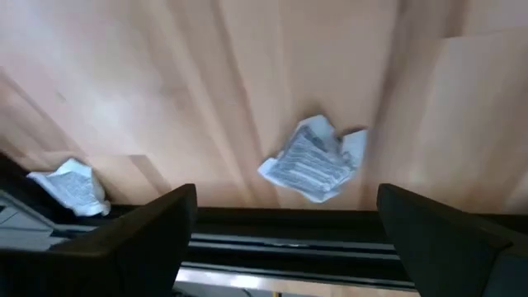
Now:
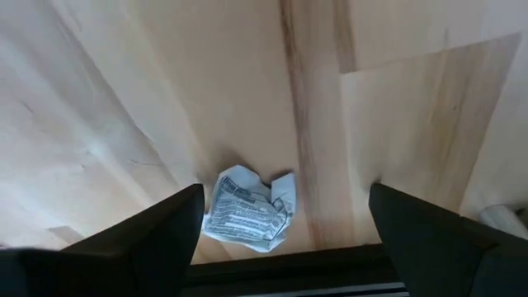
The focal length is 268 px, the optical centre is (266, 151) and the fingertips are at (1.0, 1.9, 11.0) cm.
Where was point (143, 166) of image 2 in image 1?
[230, 106]
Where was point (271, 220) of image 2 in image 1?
[333, 172]
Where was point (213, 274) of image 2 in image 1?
[256, 217]
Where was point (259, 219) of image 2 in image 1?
[322, 170]
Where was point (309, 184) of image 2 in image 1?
[377, 144]
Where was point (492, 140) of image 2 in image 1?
out of view
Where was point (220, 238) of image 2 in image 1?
[281, 183]
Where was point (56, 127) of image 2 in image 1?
[162, 59]
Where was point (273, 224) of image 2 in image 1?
[334, 177]
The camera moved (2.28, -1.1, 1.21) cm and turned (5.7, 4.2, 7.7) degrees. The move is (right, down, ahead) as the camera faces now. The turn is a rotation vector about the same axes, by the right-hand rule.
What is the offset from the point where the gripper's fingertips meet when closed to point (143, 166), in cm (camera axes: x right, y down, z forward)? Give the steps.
Same point in image 1: (230, 106)
Lens distortion: small
With the camera's turn undone = (230, 106) rotated by (-5.7, -4.2, -7.7) degrees = (206, 139)
Shift in x = 206 − 143 = 63 px
Pixels from centre = 206 − 266 = -60 px
Depth = (focal length × move right − pixels from centre × move ahead) / shift = (268 × 2.28 − (-60) × 1.21) / 63 = (611.04 − (-72.6)) / 63 = 683.64 / 63 = 10.9 cm
Right of the camera = (x − centre x) × depth / focal length = (143 − 266) × 10.9 / 268 = -5.0 cm
Down from the camera = (y − centre y) × depth / focal length = (166 − 151) × 10.9 / 268 = 0.6 cm
From the fingertips = (right, down, depth) − fingertips = (-5.0, 0.6, 10.9) − (1.0, 1.9, 11.0) = (-6.0, -1.3, -0.1) cm
Between the fingers? no
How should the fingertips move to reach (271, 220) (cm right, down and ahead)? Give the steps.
Same point in image 1: (333, 172)
Lens distortion: small
With the camera's turn undone = (333, 172) rotated by (-5.7, -4.2, -7.7) degrees = (317, 191)
Shift in x = 317 − 271 = 46 px
Pixels from centre = 317 − 266 = 51 px
Depth = (focal length × move right − pixels from centre × move ahead) / shift = (268 × 2.28 − 51 × 1.21) / 46 = (611.04 − 61.71) / 46 = 549.33 / 46 = 11.9 cm
Right of the camera = (x − centre x) × depth / focal length = (271 − 266) × 11.9 / 268 = 0.2 cm
Down from the camera = (y − centre y) × depth / focal length = (220 − 151) × 11.9 / 268 = 3.1 cm
From the fingertips = (right, down, depth) − fingertips = (0.2, 3.1, 11.9) − (1.0, 1.9, 11.0) = (-0.8, 1.2, 0.9) cm
Between the fingers? maybe
